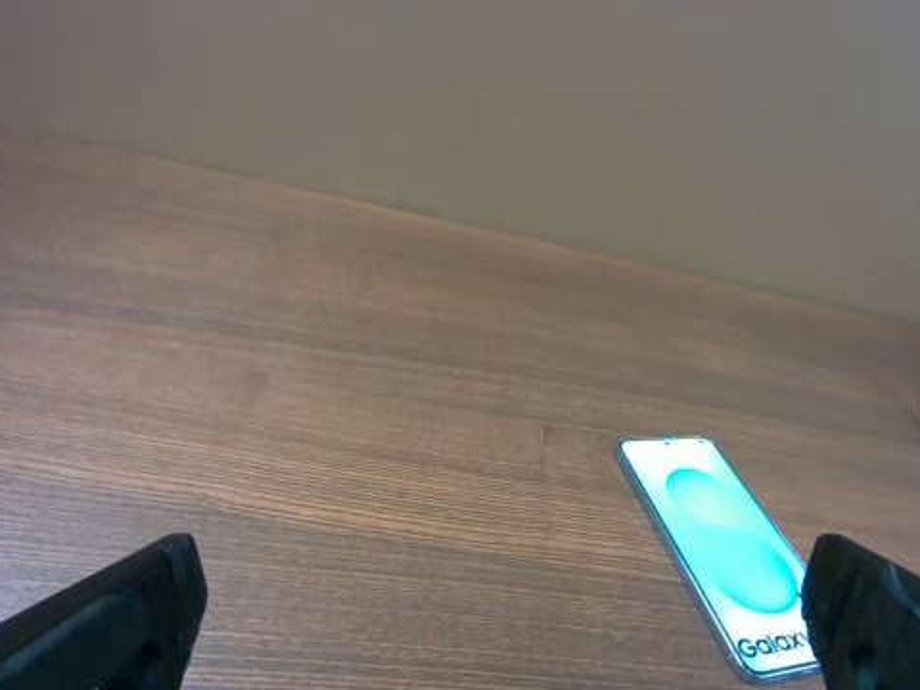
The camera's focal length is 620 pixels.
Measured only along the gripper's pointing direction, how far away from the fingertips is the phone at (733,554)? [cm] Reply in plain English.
For the fingertips to be even with the phone at (733,554), the arm must advance 16.8 cm.
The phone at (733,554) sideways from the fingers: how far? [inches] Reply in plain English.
The lateral move that lines the hand up with the phone at (733,554) is 4.5 in to the right.
